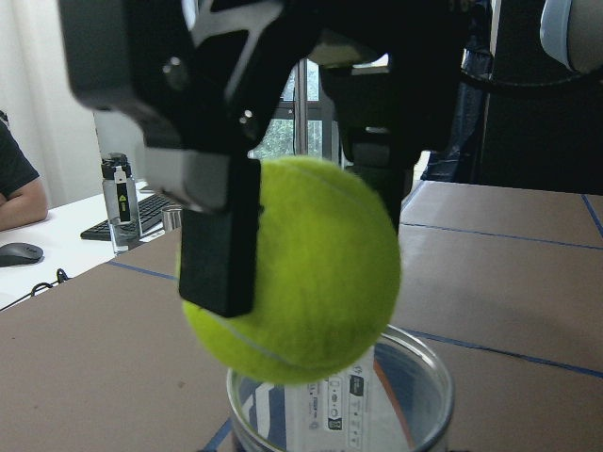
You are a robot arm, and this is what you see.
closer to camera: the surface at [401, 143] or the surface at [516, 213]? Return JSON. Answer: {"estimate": "surface at [401, 143]"}
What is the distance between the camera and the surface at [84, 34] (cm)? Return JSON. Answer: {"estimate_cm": 7.8}
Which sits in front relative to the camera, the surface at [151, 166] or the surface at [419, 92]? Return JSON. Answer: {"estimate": "surface at [151, 166]"}
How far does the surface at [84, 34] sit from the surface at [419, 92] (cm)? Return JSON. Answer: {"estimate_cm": 11.6}
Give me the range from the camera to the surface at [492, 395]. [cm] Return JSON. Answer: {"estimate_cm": 44.0}
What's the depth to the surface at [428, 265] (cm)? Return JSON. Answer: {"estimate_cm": 73.9}
